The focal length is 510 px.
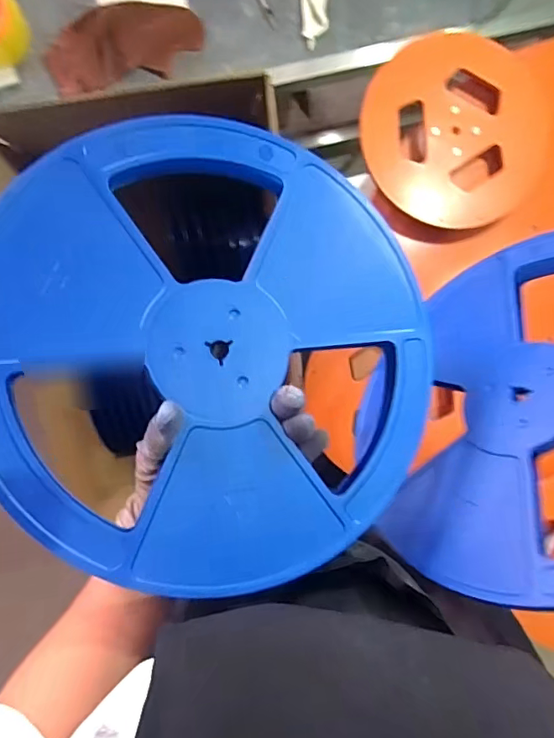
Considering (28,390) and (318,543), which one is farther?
(28,390)

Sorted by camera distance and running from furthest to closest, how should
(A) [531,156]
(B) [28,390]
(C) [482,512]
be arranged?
(A) [531,156] → (B) [28,390] → (C) [482,512]

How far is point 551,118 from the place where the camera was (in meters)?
0.76

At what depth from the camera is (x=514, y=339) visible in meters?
0.45

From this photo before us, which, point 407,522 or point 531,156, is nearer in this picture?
point 407,522

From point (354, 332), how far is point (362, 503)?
12.6 centimetres

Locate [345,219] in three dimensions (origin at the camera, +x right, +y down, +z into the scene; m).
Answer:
(0.051, -0.110, 0.386)

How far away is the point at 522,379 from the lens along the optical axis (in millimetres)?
421

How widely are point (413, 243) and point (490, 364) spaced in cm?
38.3

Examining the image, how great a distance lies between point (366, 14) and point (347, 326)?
0.70 m

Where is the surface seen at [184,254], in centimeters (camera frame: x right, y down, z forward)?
(-15.5, -18.9, 86.4)

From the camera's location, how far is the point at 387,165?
757 millimetres

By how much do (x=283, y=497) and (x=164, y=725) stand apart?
17.7cm

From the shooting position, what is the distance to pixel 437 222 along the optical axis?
775 mm

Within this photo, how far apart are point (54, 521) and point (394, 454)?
0.767 feet

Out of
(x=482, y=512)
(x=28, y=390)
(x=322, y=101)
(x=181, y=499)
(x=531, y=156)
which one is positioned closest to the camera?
(x=181, y=499)

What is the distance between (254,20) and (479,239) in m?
0.49

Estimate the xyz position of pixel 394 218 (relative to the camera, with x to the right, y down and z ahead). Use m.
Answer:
(0.176, -0.223, 0.779)

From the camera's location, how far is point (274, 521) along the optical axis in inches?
13.81

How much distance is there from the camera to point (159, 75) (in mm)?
807

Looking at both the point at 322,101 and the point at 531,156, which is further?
the point at 322,101

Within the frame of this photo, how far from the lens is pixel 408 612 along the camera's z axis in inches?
14.75

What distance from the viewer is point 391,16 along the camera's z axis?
0.84 m
